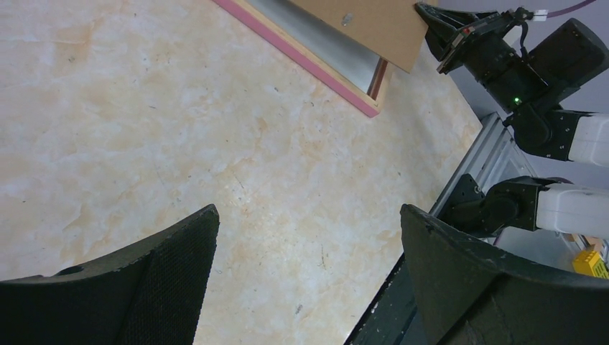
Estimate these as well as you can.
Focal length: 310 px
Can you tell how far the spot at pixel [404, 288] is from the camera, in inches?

17.7 in

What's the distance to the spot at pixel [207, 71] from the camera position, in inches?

14.8 in

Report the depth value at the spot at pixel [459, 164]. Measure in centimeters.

59.3 cm

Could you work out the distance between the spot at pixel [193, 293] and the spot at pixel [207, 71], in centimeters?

32.1 cm

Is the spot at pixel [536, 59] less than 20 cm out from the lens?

no

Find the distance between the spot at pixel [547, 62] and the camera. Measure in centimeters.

36.4 cm

